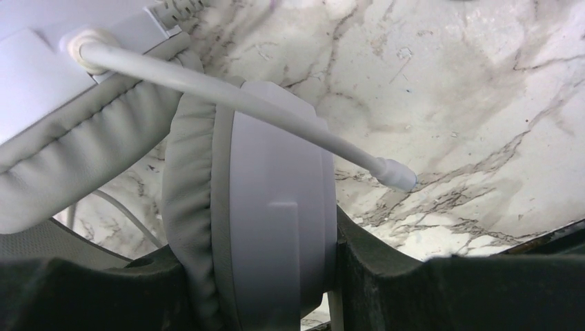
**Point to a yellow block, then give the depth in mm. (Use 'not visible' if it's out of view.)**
not visible

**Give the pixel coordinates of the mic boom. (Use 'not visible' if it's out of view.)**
<276, 114>

